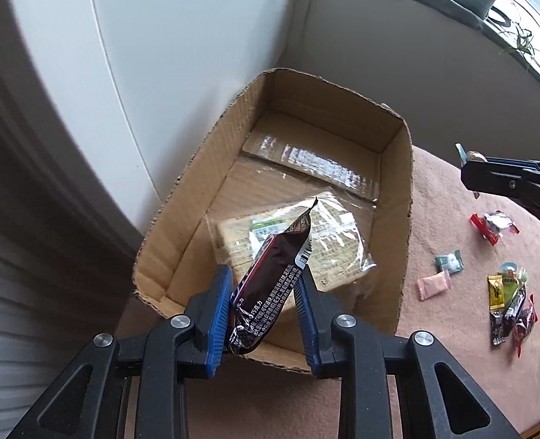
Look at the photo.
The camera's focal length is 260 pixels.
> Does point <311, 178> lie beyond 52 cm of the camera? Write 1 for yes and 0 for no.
0
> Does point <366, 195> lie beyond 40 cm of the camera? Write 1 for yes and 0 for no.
0
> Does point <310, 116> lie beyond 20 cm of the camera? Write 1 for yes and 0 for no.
1
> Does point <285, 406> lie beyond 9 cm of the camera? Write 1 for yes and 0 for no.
1
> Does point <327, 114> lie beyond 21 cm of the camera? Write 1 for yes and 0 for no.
1
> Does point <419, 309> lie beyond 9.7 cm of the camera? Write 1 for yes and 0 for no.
1
